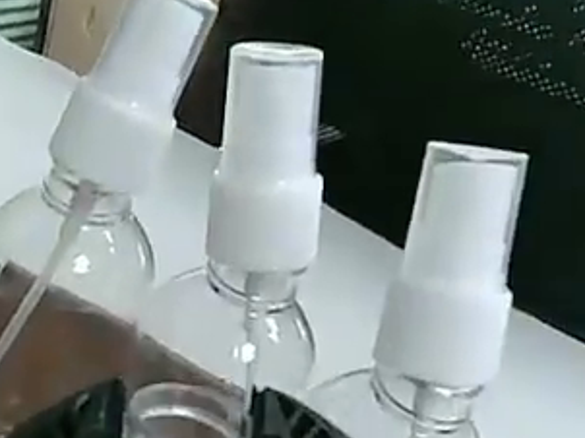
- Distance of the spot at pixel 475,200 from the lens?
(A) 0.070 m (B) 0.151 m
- (B) 0.151 m
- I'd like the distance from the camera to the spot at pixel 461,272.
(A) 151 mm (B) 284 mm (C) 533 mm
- (A) 151 mm
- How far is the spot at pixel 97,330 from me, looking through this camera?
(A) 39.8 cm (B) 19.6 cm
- (B) 19.6 cm
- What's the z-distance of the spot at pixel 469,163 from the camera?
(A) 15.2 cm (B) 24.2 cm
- (A) 15.2 cm
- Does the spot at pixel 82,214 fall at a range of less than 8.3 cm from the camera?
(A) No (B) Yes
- (A) No
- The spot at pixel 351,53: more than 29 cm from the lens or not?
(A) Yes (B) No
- (A) Yes
